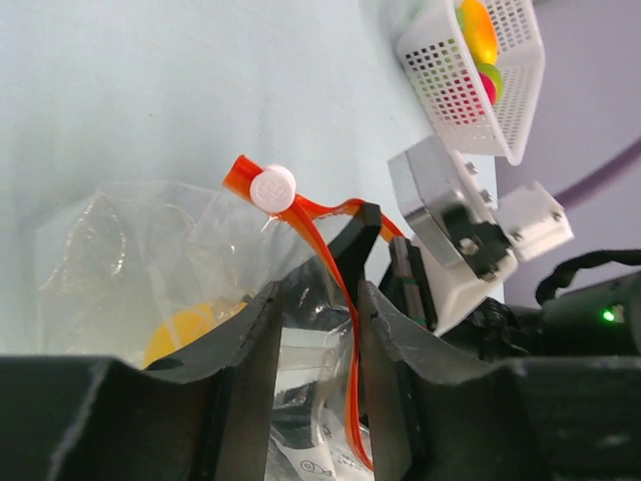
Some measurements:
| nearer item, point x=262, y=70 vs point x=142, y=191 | point x=142, y=191 |
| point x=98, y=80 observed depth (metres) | 0.261 |
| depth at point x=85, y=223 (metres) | 0.250 |
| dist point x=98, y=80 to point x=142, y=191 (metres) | 0.078 |
